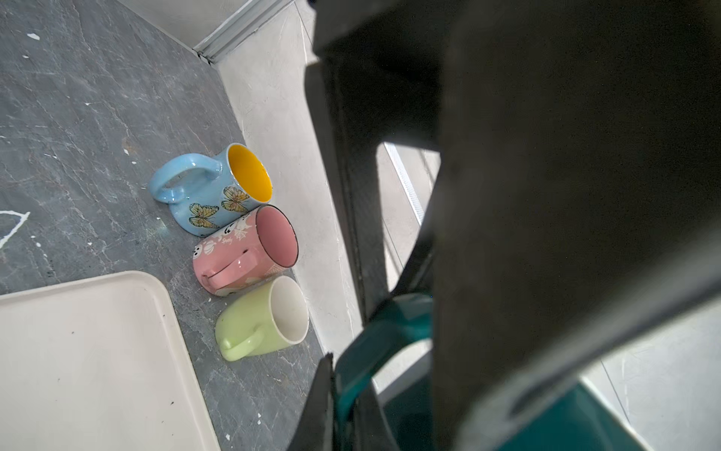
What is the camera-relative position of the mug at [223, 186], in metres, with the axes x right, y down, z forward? (-0.150, -0.044, 0.307)
